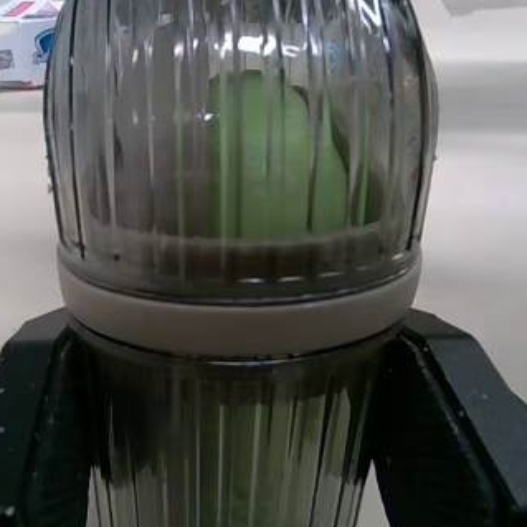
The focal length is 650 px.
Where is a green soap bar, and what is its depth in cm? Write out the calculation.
Position in the image: (275, 189)
Edges: (275, 80), (281, 237)
Size in pixels = √((281 − 275)² + (237 − 80)²) = 157 px
Actual size ≈ 1.5 cm
Distance from the camera = focal length × actual size ÷ size in pixels = 650 × 1.5 ÷ 157 = 6.2 cm
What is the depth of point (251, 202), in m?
0.062
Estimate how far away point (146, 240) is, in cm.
6.4
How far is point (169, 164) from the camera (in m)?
0.062
